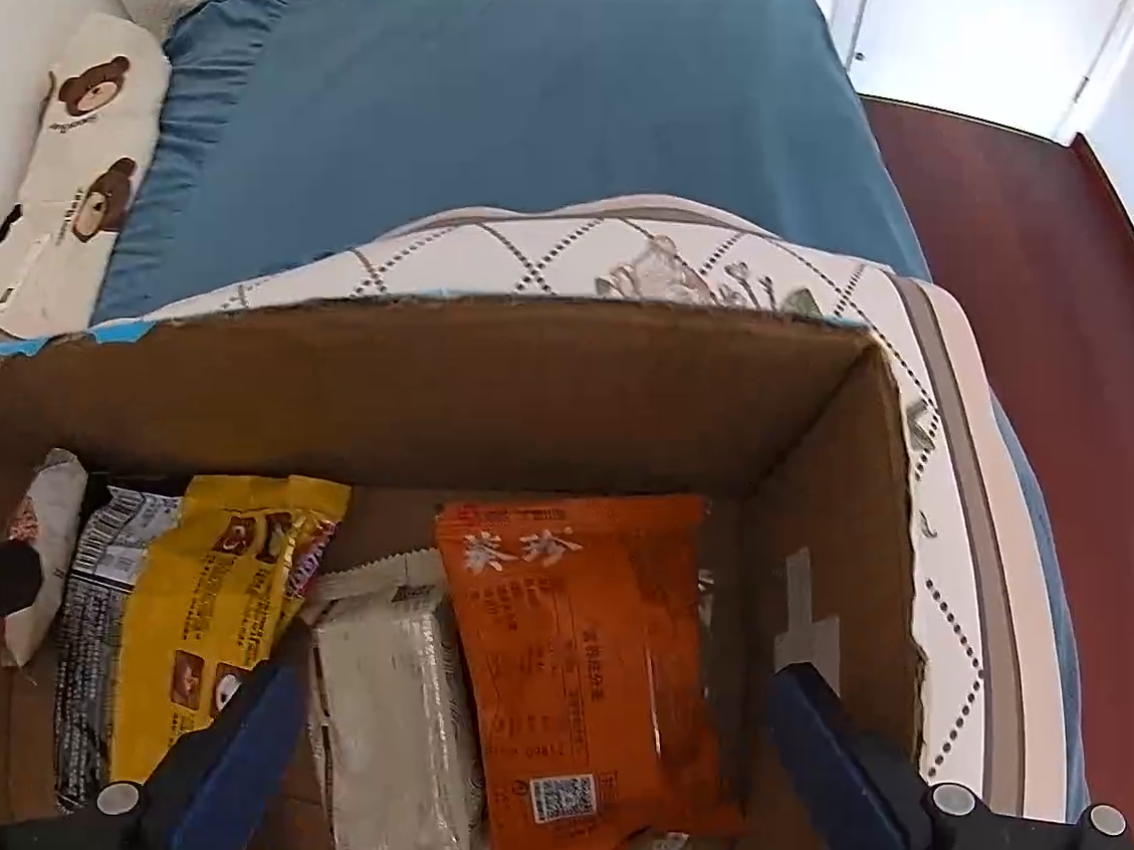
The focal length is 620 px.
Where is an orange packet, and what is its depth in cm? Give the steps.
Location: (589, 679)
Endpoints: (473, 696), (701, 667)
Span in pixels = sqrt((701 - 473)^2 + (696 - 667)^2) = 230 px
True span ≈ 6.6 cm
Distance = focal length * true span / span in pixels = 620 * 6.6 / 230 = 17.8 cm
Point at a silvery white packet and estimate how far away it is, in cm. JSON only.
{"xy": [391, 739], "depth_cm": 17.3}
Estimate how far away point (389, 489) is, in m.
0.208
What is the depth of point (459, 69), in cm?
78.0
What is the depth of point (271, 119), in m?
0.813
